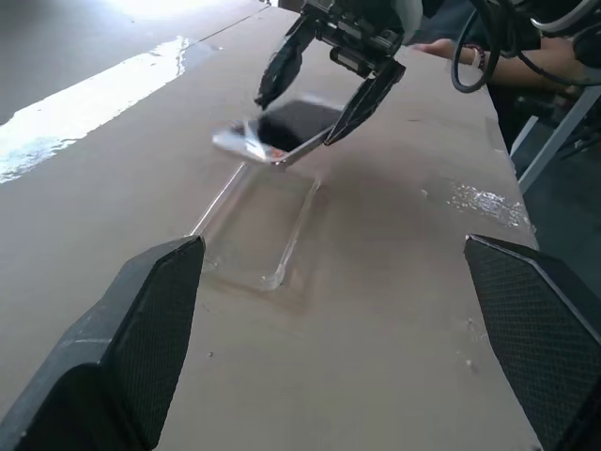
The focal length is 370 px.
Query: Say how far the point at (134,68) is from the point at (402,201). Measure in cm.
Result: approximately 28.7 centimetres
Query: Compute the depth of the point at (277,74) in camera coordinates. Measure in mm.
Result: approximately 284 millimetres
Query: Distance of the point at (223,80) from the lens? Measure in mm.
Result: approximately 379 millimetres
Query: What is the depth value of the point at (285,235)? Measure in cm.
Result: approximately 23.9 centimetres
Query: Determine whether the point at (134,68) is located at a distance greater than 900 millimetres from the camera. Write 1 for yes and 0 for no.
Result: 0
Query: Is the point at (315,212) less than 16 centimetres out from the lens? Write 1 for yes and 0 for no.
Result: 0
